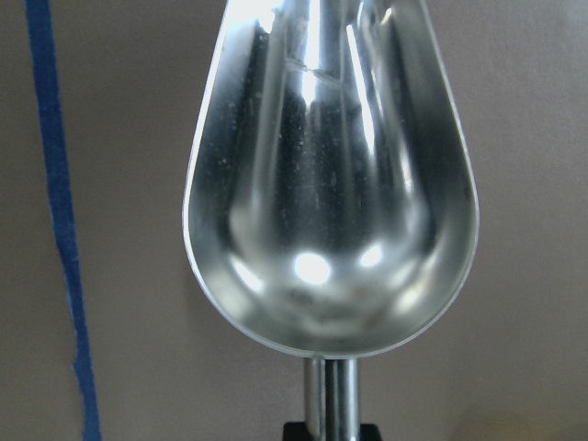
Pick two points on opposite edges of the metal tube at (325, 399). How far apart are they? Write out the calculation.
True size ≈ 1.6 cm
Endpoints: (305, 399), (357, 399)
Apparent size = 357 − 305 = 52 px
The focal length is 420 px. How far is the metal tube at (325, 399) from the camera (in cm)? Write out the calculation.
Depth = focal length × true size / apparent size = 420 × 1.6 / 52 = 12.9 cm
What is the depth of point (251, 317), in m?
0.147
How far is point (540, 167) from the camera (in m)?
0.231
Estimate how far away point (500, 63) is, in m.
0.214
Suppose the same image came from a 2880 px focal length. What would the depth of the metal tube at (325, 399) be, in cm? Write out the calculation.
Depth = focal length × true size / apparent size = 2880 × 1.6 / 52 = 88.6 cm
